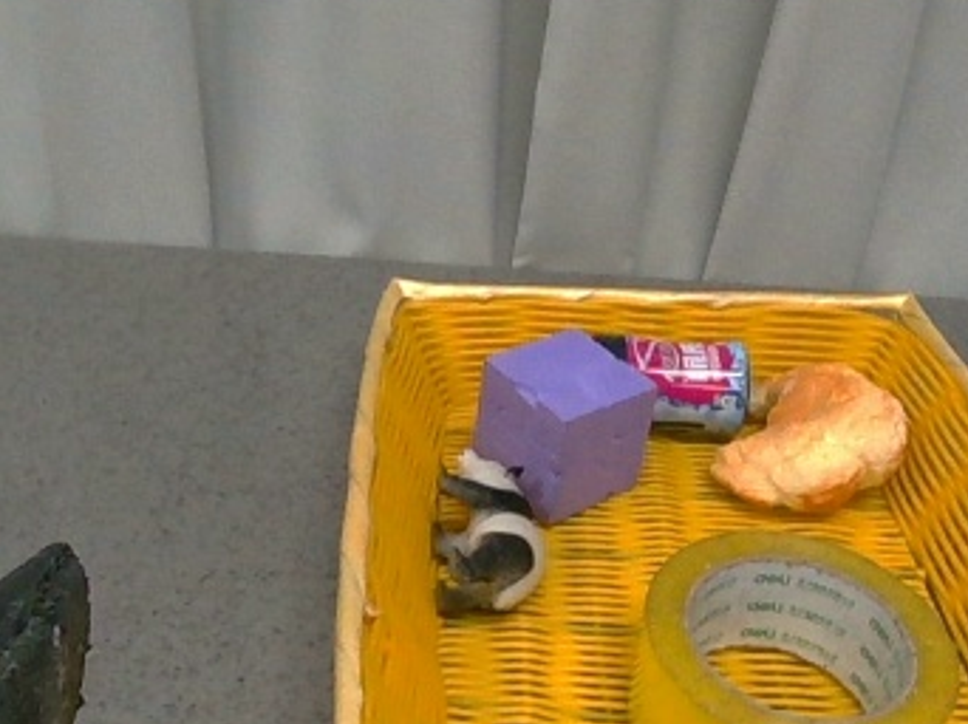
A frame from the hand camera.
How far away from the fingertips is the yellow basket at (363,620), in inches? 11.6 in.
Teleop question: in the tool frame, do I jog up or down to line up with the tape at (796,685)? Down.
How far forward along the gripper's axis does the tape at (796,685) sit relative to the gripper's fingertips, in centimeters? 25.6 cm.
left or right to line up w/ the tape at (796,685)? Right.
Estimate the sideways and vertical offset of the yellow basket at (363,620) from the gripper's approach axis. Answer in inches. 1.5 in to the left, 7.7 in down.
